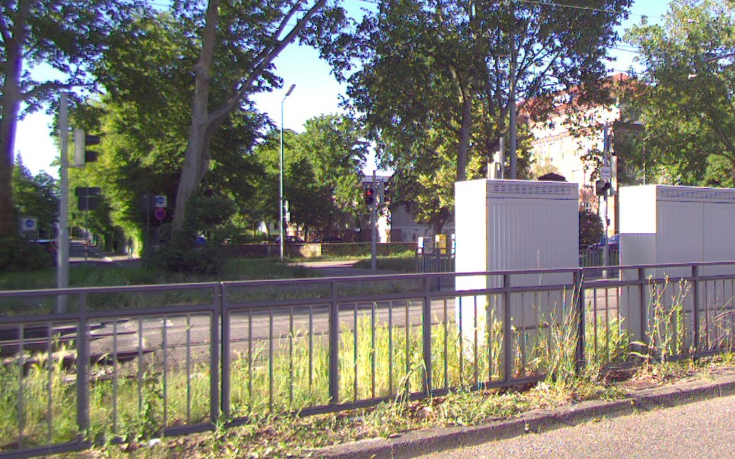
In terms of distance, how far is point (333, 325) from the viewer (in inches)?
365

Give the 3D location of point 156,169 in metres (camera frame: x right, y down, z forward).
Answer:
(-12.51, -3.53, 42.11)

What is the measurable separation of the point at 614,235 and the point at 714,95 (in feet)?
117

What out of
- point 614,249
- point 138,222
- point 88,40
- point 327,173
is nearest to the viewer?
point 614,249

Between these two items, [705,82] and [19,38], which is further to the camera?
[705,82]

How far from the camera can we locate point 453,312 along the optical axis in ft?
15.7

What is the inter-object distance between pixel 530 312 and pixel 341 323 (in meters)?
4.36

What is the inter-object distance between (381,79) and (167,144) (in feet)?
71.8

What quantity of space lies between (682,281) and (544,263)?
1754mm

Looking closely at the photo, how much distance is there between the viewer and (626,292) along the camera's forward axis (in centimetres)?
630

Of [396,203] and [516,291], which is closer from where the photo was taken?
[516,291]

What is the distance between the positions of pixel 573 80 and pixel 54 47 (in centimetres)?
2032

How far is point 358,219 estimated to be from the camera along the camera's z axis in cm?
7575

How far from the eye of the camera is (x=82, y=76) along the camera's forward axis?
23968 millimetres

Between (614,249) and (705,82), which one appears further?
(705,82)

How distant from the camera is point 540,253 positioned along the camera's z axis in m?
5.51

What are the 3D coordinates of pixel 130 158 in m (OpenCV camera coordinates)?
(-15.24, -4.49, 46.03)

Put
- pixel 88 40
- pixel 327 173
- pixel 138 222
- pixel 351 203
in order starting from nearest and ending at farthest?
pixel 88 40
pixel 138 222
pixel 351 203
pixel 327 173

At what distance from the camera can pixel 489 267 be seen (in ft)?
16.5

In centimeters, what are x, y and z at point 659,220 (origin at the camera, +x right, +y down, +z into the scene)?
(285, -8, 606)

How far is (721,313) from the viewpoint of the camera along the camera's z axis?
6.34 m

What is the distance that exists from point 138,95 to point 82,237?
657cm

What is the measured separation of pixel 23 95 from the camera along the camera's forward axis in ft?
88.0
